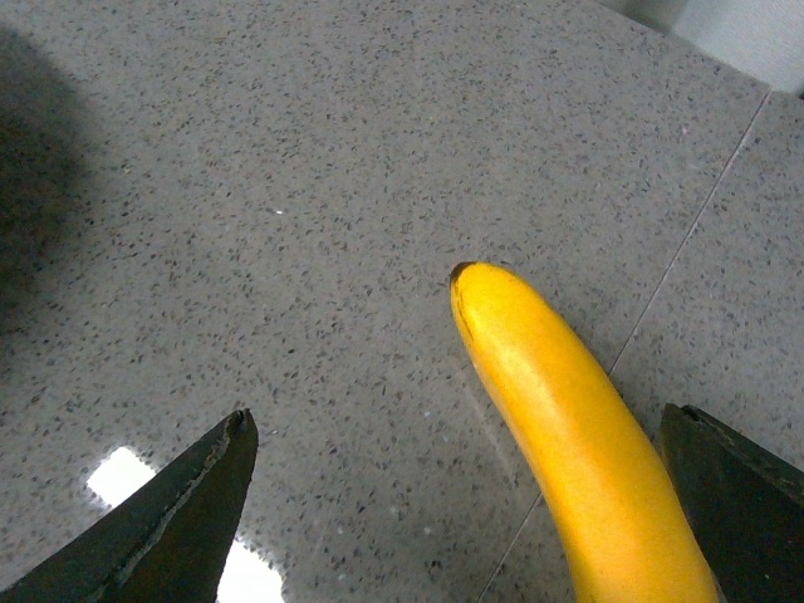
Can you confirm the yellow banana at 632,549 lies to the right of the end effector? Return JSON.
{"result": true}
